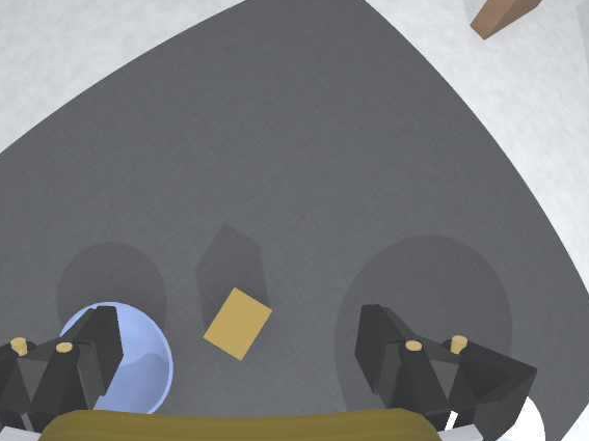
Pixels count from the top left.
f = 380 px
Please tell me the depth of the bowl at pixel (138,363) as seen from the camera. In camera coordinates, the bowl at pixel (138,363) has a depth of 29.5 centimetres.
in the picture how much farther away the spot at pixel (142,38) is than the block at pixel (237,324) The extra depth of the spot at pixel (142,38) over the block at pixel (237,324) is 82.5 centimetres.
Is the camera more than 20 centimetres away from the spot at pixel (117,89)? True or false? True
